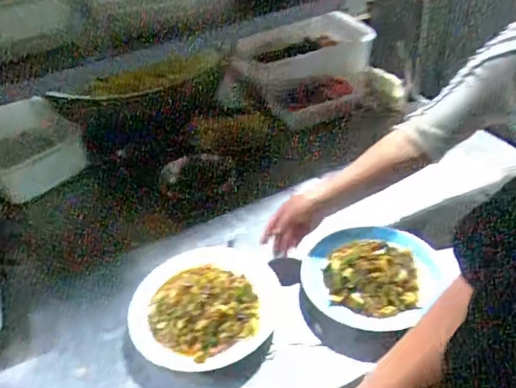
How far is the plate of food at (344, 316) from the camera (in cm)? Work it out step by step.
Endpoints: (299, 277), (447, 277)
Actual span ~ 26.3 cm
Span in pixels = 447 - 299 = 148 px
Focal length ~ 510 px
Distance from the camera = focal length * actual span / span in pixels = 510 * 26.3 / 148 = 90.6 cm
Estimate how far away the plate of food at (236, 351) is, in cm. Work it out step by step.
Endpoints: (127, 309), (278, 308)
Actual span ~ 26.4 cm
Span in pixels = sqrt((278 - 127)**2 + (309 - 308)**2) = 151 px
Distance from the camera = focal length * actual span / span in pixels = 510 * 26.4 / 151 = 89.2 cm
